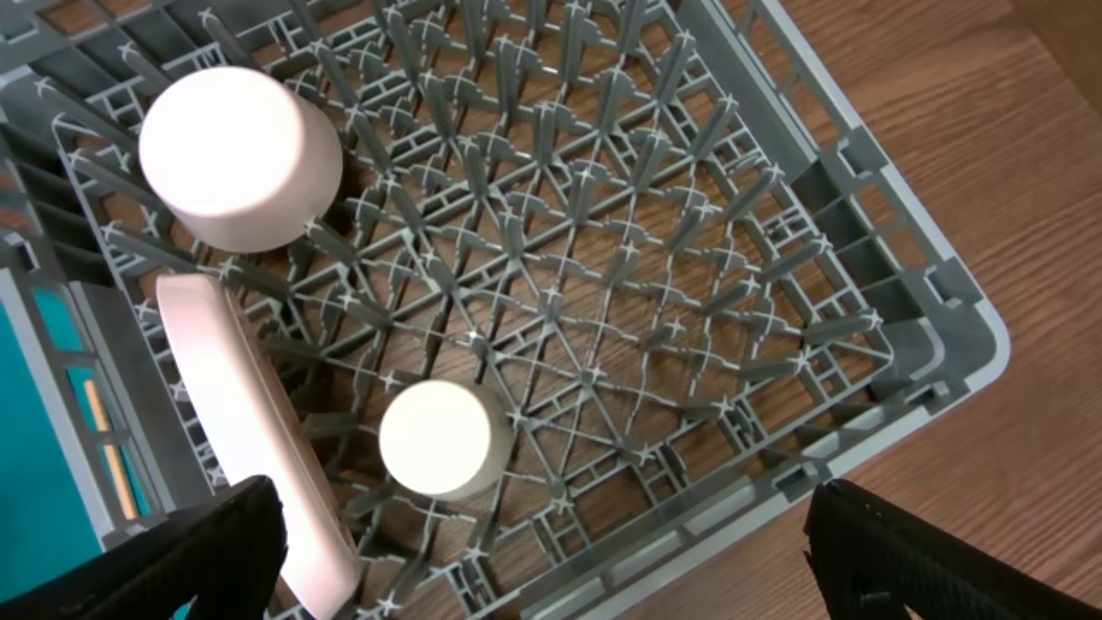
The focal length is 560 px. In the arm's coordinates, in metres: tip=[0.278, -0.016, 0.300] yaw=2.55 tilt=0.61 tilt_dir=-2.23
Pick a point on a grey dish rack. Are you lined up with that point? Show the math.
Grey dish rack: pixel (663, 333)
Where the gripper would land if it went straight down: (527, 434)
Error right in the picture ≈ 0.091 m
Error up in the picture ≈ 0.069 m
Picture right, in the arm's axes = (cos(yaw), sin(yaw)) = (cos(2.55), sin(2.55)) = (-0.830, 0.558)
Picture up, in the arm's axes = (-sin(yaw), cos(yaw)) = (-0.558, -0.830)
Move = error right × picture right + error up × picture up = 0.091 × (-0.830, 0.558) + 0.069 × (-0.558, -0.830) = (-0.114, -0.006) m
Target = tip + move = (0.278, -0.016) + (-0.114, -0.006) = (0.164, -0.022) m
Distance to move = √((-0.114)² + (-0.006)²) = 0.114 m
Lined up (within 0.02 m)? 0.114 ≥ 0.02, so no
